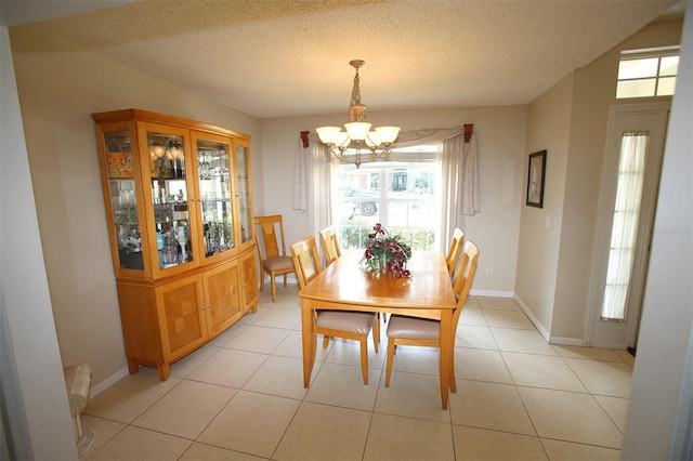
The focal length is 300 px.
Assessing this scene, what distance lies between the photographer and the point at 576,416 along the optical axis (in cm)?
190

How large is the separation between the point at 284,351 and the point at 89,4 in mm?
2495

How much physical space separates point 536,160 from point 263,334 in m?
3.32

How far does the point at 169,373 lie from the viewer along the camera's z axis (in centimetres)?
234

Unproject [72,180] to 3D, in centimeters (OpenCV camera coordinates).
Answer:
(-178, -33, 194)

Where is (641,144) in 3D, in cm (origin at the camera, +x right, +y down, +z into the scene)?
(235, -68, 237)

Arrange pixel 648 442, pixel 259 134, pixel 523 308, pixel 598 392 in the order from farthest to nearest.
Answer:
pixel 259 134, pixel 523 308, pixel 598 392, pixel 648 442

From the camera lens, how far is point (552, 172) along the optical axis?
2.77 metres

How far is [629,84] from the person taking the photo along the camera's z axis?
236 centimetres

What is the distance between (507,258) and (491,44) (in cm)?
260

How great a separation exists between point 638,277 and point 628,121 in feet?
4.23

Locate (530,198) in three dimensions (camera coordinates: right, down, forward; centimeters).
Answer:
(203, -35, 331)

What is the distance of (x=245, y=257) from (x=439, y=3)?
103 inches

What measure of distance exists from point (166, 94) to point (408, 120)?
102 inches

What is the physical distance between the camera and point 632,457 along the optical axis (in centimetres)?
105

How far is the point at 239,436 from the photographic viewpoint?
1.78 meters

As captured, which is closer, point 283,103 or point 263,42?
point 263,42

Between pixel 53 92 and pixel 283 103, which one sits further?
pixel 283 103

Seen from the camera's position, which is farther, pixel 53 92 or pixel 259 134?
pixel 259 134

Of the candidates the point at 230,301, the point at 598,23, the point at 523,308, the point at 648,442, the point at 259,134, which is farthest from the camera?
the point at 259,134

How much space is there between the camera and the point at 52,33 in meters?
1.75

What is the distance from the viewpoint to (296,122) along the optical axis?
400 centimetres

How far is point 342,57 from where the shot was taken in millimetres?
2119
